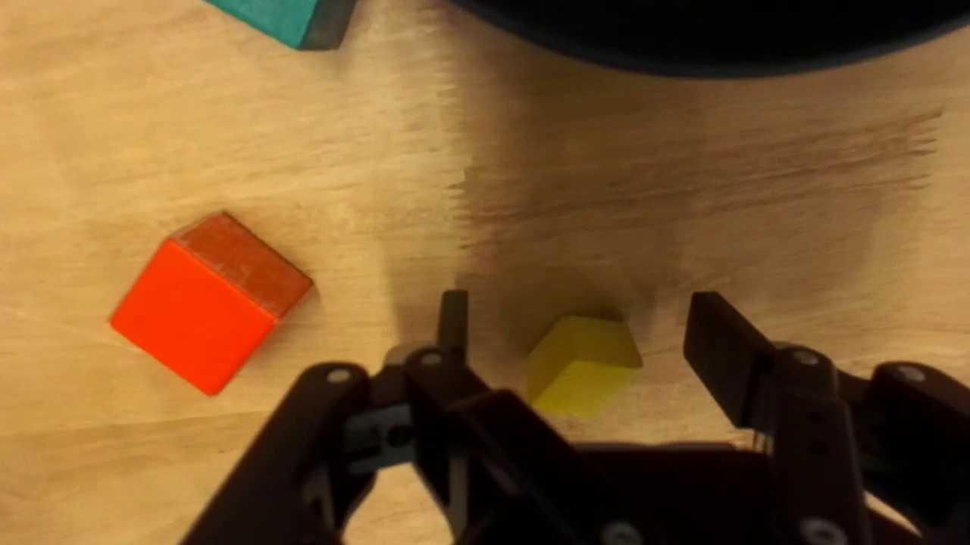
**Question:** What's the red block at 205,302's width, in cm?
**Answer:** 3.7 cm

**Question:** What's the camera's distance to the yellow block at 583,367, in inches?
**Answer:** 6.0 in

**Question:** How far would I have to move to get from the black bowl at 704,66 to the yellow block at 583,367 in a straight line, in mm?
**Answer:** 88 mm

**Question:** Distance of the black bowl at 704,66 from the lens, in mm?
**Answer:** 88 mm

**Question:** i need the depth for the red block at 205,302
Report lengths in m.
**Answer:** 0.153 m

